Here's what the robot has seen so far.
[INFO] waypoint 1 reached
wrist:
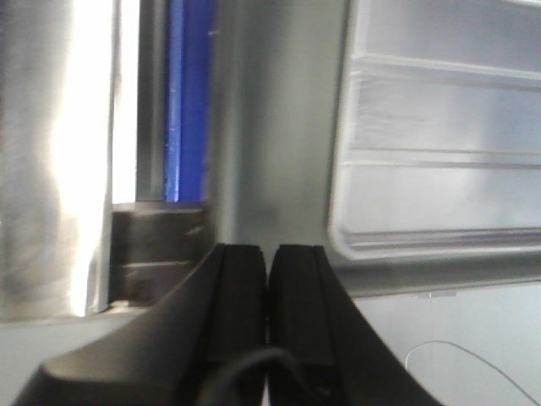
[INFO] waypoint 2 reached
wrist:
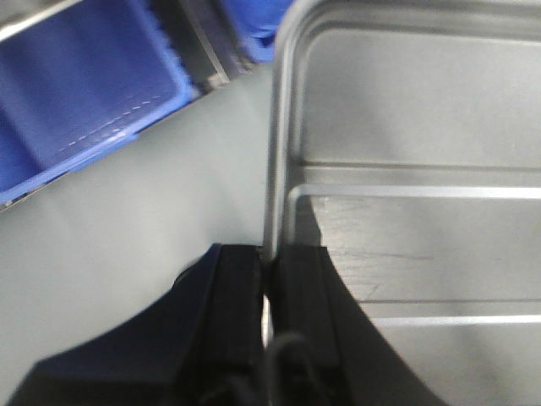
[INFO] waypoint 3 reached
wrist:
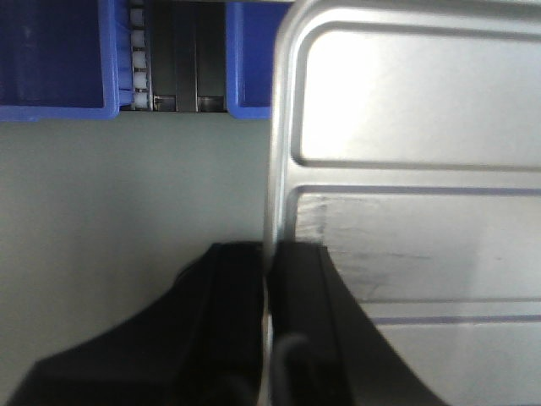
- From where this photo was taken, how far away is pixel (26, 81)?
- roughly 31.4in
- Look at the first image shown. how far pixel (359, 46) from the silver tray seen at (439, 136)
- roughly 2.2in
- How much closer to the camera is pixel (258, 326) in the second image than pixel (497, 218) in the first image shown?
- 4.4in
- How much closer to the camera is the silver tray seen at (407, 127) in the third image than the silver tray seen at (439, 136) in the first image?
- 2.6in
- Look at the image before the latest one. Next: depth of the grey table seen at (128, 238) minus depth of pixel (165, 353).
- roughly 36.5in
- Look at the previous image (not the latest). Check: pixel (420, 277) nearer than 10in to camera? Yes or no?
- yes
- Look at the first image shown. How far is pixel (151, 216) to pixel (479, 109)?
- roughly 6.5in
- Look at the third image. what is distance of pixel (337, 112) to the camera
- roughly 4.8in
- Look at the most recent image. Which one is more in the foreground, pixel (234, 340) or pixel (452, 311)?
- pixel (234, 340)
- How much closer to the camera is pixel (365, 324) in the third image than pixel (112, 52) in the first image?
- 3.0in
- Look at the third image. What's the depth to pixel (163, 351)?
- roughly 2.5in
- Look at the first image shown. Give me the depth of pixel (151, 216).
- roughly 6.6in
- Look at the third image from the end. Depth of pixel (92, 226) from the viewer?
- roughly 6.1in
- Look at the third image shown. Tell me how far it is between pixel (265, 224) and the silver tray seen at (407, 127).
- roughly 2.0in
